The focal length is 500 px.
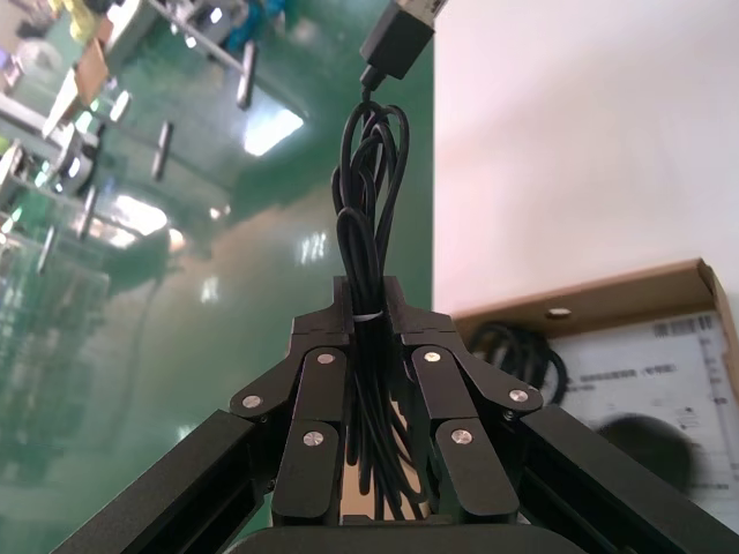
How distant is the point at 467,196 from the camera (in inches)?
20.41

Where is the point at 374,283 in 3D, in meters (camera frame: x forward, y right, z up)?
(0.163, 0.001, -0.002)

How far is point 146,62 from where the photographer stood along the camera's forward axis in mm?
4298

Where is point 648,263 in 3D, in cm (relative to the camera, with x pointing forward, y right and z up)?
(37.3, 19.8, 0.9)

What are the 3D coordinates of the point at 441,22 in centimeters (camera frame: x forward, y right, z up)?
(66.4, 9.3, 33.2)

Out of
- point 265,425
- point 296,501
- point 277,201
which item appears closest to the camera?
point 296,501

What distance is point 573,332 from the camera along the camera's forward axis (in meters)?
0.385

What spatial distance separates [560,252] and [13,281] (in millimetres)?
3852

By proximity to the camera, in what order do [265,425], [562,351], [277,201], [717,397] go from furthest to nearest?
[277,201] > [562,351] > [717,397] > [265,425]

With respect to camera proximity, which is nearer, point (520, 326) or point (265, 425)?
point (265, 425)

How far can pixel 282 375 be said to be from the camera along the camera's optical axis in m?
0.117

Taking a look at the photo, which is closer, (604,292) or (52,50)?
(604,292)

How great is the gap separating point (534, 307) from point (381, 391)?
0.762 ft

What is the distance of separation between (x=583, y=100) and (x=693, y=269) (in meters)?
0.220

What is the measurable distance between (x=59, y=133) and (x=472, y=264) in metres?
3.011

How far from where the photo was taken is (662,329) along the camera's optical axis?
34.5cm

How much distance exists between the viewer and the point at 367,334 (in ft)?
0.520

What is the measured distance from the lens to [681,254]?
0.361 meters

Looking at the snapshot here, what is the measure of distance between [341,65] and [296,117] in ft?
1.109

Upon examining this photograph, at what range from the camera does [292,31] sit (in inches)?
120.07

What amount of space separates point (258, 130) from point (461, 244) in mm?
2552

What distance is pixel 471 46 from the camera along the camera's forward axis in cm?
60.0
